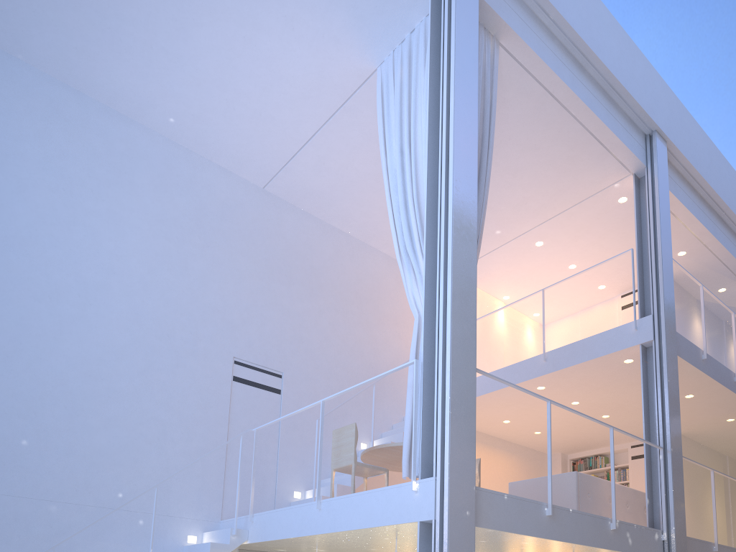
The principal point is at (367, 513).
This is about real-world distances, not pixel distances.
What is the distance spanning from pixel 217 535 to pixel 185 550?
220 millimetres

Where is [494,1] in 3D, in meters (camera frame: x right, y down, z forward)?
(0.60, -2.46, 2.83)

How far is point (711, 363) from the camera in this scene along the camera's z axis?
13.6ft

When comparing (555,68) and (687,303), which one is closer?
(555,68)

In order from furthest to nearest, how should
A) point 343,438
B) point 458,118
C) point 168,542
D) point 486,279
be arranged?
point 486,279, point 168,542, point 343,438, point 458,118

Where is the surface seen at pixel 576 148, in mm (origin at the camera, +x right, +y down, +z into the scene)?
(1286, -2250, 3641)

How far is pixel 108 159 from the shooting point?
11.2 ft

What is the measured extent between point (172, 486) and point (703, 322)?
12.1 feet

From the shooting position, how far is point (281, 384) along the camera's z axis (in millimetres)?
4030

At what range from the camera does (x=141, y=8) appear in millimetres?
2878

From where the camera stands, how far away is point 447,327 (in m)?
2.29

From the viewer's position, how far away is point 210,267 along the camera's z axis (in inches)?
149

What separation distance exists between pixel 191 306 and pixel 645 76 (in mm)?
3151

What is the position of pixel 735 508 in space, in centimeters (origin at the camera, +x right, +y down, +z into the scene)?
(374, -5, 601)

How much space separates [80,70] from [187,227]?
901 mm

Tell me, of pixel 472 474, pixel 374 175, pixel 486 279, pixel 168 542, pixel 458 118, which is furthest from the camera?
pixel 486 279

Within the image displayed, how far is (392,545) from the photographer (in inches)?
124

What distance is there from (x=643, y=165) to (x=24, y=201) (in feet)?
12.0

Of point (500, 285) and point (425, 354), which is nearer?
point (425, 354)

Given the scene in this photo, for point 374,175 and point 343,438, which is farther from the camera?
point 374,175

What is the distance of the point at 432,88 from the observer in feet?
8.51

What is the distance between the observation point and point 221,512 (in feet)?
12.0

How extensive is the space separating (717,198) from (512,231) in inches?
58.6
